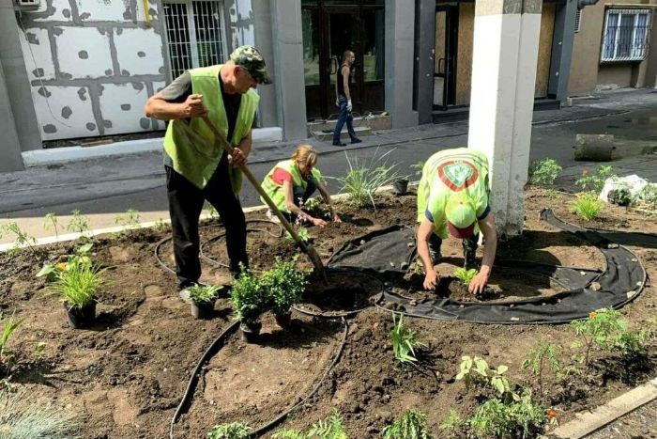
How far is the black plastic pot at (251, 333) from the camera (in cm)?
330.7
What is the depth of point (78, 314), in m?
3.516
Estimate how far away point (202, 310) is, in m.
3.590
